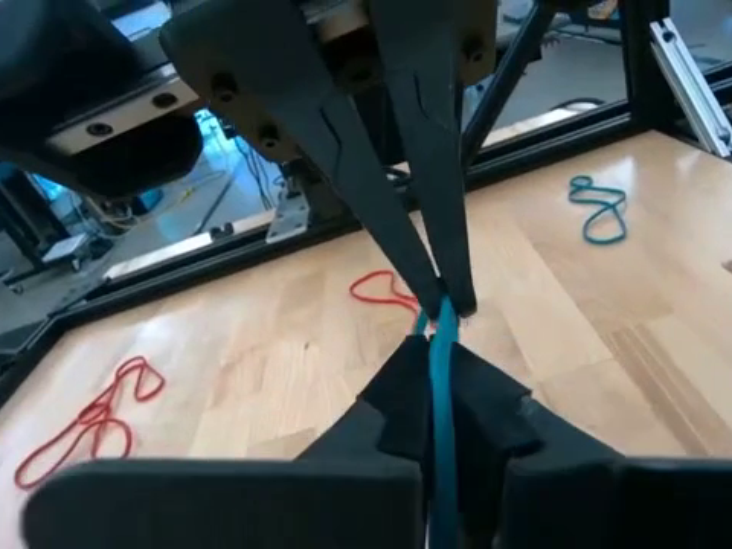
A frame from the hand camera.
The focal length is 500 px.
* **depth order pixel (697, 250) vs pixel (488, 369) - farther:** Pixel (697, 250)
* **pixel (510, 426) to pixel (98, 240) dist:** 179 inches
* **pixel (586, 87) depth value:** 104 inches
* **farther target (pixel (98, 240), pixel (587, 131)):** Pixel (98, 240)
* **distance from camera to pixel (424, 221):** 4 inches
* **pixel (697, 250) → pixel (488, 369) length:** 13 inches
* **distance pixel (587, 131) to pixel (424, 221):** 20 inches
